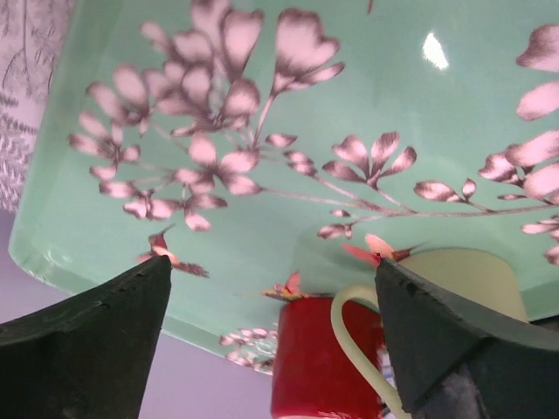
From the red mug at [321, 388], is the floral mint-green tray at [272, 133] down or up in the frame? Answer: up
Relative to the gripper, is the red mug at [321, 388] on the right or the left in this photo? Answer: right
